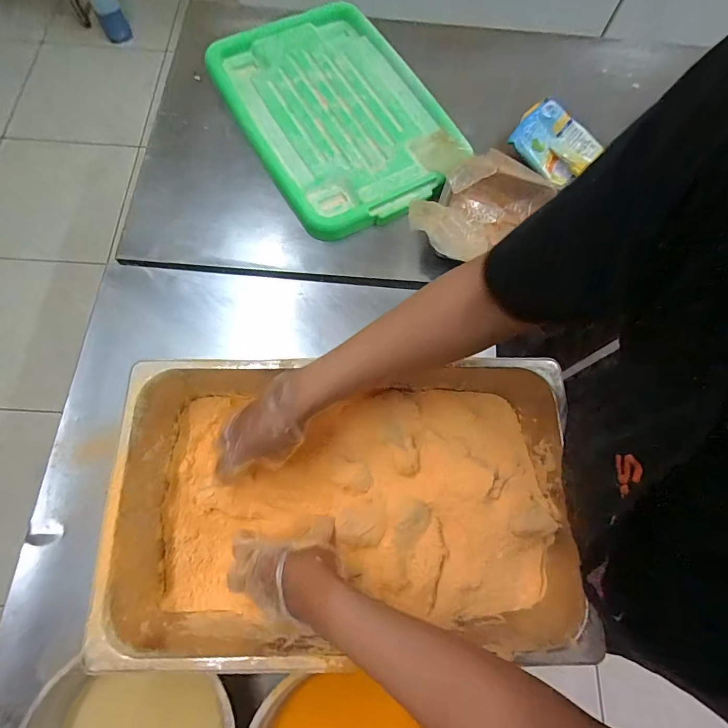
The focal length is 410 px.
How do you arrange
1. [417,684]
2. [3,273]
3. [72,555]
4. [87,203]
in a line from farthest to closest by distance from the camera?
[87,203] → [3,273] → [72,555] → [417,684]

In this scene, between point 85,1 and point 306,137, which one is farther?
point 85,1

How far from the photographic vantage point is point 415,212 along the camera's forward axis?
2.165 ft

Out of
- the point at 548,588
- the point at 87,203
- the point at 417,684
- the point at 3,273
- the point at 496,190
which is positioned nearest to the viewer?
the point at 417,684

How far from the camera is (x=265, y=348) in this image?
0.677 metres

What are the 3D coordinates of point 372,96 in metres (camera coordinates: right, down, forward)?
(0.017, -0.521, 0.794)

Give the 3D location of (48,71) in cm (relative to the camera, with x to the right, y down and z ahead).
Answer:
(-130.3, -121.0, 168.7)

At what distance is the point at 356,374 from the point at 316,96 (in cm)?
63.9

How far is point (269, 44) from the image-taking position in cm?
79.6

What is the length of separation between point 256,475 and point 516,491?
1.112ft

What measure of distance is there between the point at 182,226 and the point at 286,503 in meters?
0.512

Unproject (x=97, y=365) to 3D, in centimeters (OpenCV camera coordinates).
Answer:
(-41.3, 0.2, 63.3)

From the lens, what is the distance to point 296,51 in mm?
813

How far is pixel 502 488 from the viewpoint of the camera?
0.505 m

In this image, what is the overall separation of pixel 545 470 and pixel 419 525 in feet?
0.570

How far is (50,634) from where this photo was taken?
52.3 cm

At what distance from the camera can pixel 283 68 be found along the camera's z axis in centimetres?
80.2

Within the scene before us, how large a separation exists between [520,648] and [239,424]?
38.1 centimetres

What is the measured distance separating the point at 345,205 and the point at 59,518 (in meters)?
0.655

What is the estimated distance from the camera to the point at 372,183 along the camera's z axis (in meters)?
0.729

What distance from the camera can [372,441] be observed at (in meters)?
0.541

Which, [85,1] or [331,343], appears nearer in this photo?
[331,343]
